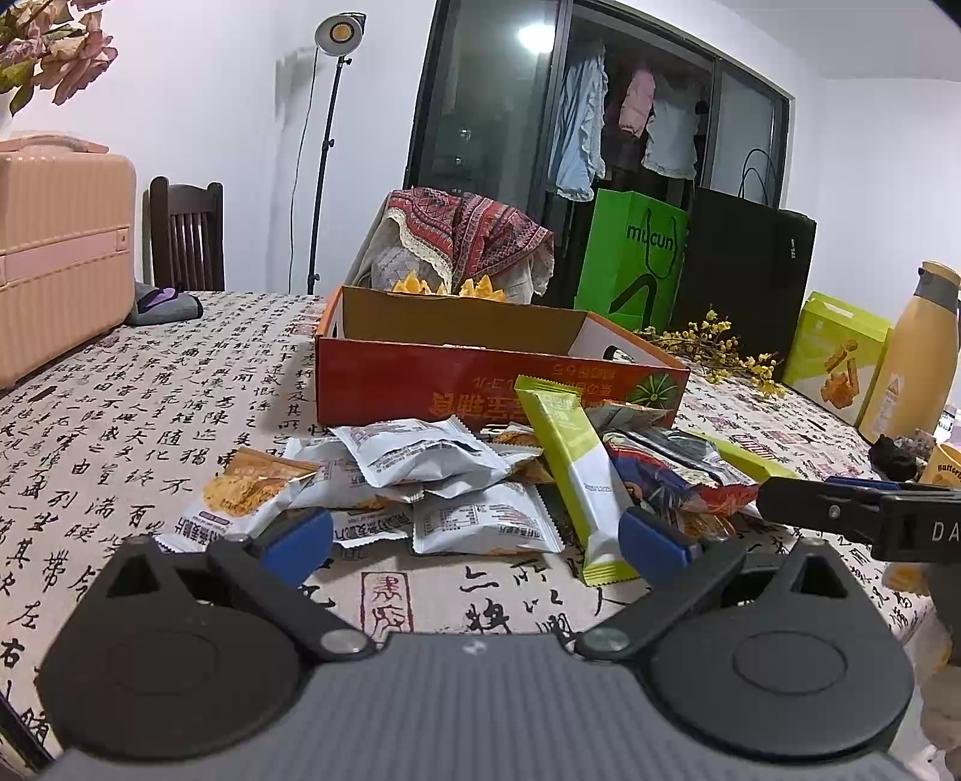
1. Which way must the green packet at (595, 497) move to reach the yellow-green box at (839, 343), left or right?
right
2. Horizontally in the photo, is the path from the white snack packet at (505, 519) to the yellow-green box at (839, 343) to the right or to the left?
right
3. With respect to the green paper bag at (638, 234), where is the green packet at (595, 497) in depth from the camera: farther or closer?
closer
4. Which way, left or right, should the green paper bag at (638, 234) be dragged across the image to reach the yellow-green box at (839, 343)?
right
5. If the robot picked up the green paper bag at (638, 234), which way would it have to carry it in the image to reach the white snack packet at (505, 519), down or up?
down
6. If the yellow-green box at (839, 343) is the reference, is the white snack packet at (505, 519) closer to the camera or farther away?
closer
